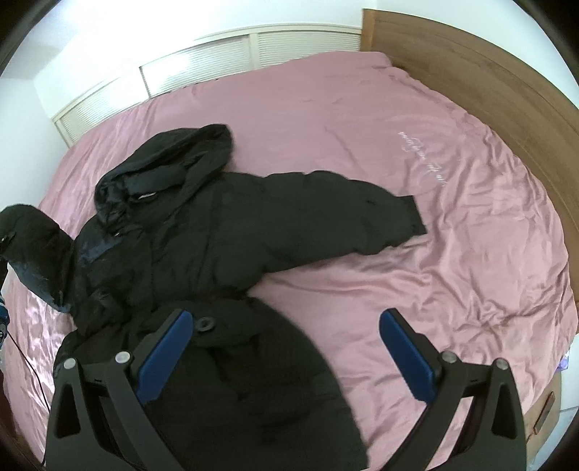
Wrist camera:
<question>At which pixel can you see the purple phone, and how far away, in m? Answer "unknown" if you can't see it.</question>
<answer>unknown</answer>
<question>Which one is less deep in the scene, the point at (x=186, y=176) or the point at (x=354, y=271)?</question>
<answer>The point at (x=354, y=271) is nearer.</answer>
<question>Where in the image can you see the black coat? Answer "unknown" if you can't see it.</question>
<answer>(x=203, y=232)</answer>
<question>Hey, which is nearer the camera, the pink bedsheet at (x=415, y=253) or the point at (x=227, y=360)? Answer "unknown" if you can't see it.</question>
<answer>The point at (x=227, y=360), I think.</answer>
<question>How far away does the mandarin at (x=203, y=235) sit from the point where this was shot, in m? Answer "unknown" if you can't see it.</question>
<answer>unknown</answer>
